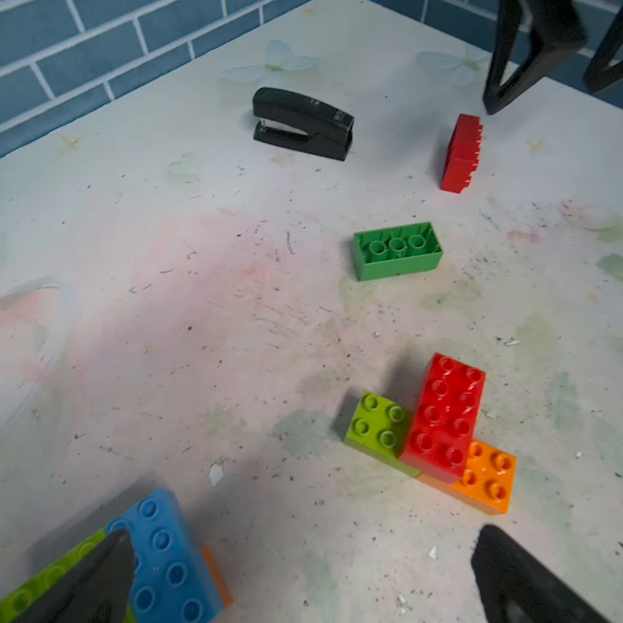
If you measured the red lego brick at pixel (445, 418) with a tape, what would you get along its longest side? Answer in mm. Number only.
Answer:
64
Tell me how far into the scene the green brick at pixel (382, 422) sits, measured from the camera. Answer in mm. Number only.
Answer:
214
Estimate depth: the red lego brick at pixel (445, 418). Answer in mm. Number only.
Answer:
196
